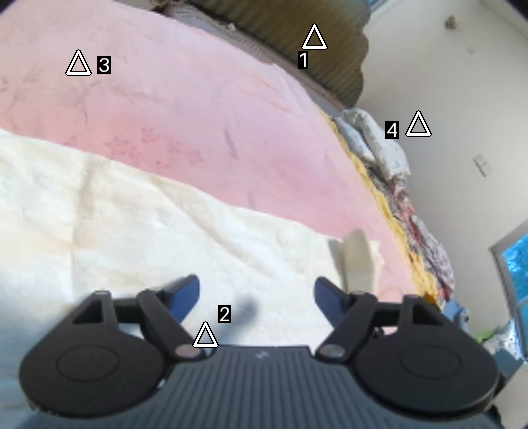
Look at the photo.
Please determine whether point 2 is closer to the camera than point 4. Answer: yep
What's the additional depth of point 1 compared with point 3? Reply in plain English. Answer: Relative to the camera, point 1 is deeper than point 3 by 1.073 metres.
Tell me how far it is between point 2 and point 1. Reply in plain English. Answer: Taking depth into account, point 2 and point 1 are 1.741 metres apart.
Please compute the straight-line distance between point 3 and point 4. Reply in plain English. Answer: Point 3 and point 4 are 2.215 metres apart.
